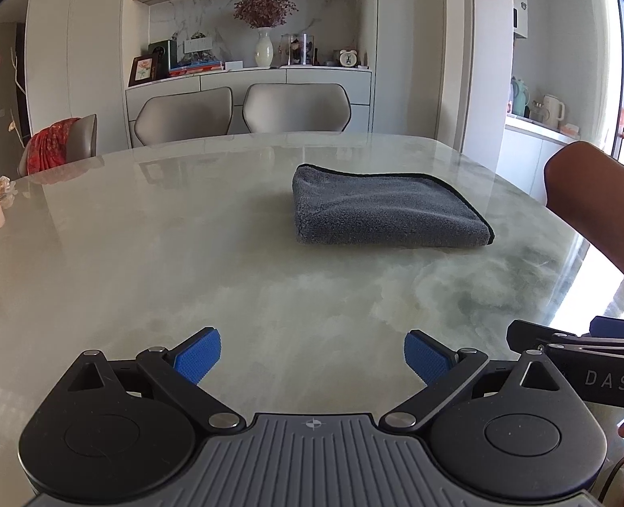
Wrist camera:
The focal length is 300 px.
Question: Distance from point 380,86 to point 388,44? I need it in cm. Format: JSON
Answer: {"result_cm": 23.7}

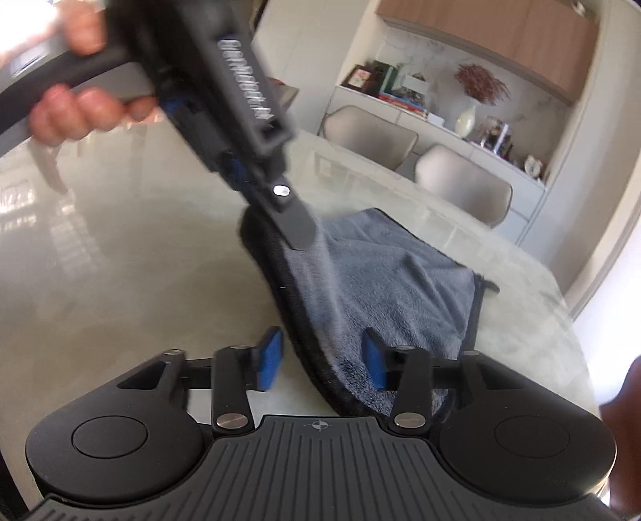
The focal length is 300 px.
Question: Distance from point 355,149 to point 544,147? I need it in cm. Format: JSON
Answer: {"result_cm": 113.8}

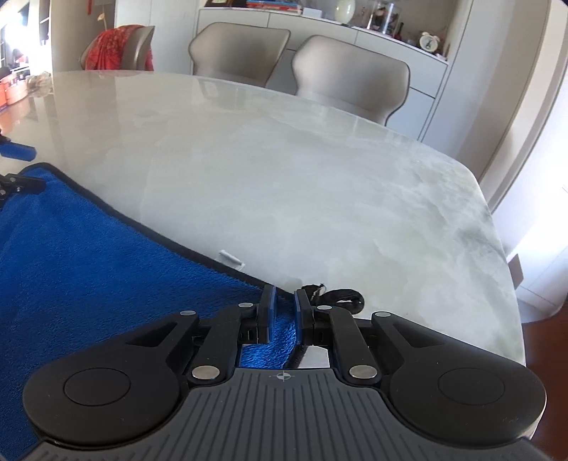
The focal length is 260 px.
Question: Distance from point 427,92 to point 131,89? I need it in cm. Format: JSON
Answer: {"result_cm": 111.7}

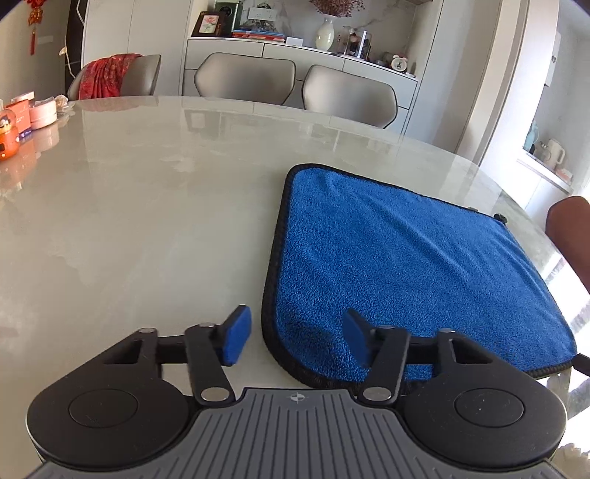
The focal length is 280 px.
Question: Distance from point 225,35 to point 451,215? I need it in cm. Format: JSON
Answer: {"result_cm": 151.5}

